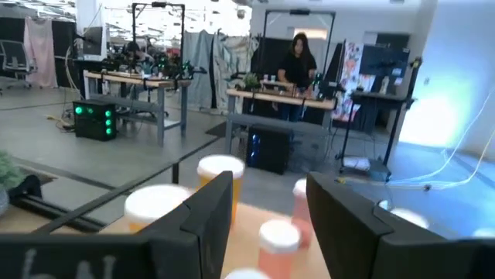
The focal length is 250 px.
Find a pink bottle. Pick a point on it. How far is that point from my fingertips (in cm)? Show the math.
Where the fingertips would meet: pixel (271, 180), depth ≈ 10.9 cm
Pink bottle: pixel (279, 232), depth ≈ 16.6 cm
Forward = object depth − fingertip depth = 16.6 − 10.9 = 5.7 cm
Right of the fingertips ≈ 1.1 cm
Down from the fingertips ≈ 4.5 cm
Total distance = √(forward² + right² + down²) = √(5.7² + 1.1² + 4.5²) = 7.3 cm
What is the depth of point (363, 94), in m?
2.96
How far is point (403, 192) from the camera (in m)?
2.57
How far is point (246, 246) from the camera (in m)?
0.24
